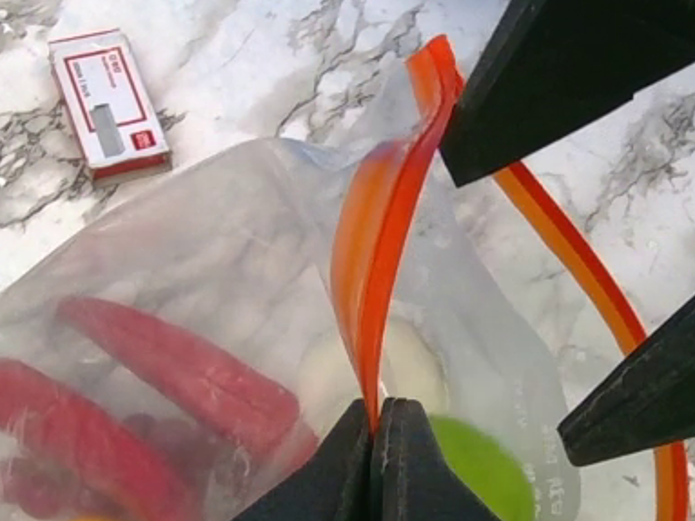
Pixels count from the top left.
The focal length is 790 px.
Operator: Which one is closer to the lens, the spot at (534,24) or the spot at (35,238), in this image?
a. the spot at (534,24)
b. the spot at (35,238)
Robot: a. the spot at (534,24)
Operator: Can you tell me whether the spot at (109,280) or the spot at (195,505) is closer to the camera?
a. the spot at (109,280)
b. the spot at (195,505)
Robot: b. the spot at (195,505)
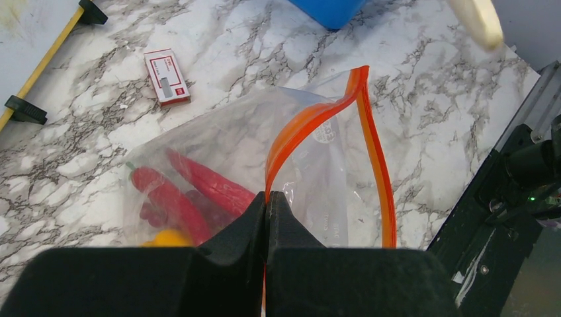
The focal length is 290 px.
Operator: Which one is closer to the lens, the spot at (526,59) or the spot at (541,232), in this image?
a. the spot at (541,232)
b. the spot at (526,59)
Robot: a. the spot at (541,232)
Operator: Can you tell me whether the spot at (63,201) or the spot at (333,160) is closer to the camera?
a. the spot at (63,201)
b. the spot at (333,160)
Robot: a. the spot at (63,201)
